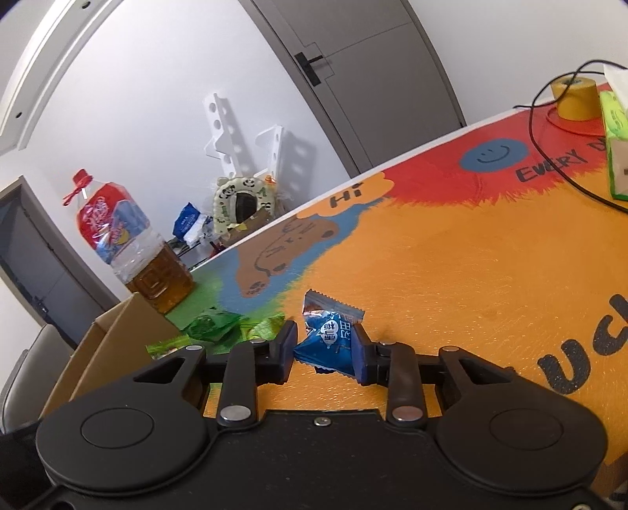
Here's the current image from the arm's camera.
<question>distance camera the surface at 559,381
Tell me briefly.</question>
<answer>Roughly 105 mm from the viewpoint.</answer>
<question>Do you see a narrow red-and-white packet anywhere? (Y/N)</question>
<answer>N</answer>
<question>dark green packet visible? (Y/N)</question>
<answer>Y</answer>
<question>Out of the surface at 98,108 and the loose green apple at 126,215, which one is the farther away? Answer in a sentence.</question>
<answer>I don't see the loose green apple anywhere in the frame.</answer>
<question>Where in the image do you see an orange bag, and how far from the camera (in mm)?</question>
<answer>I can't find the orange bag in this picture.</answer>
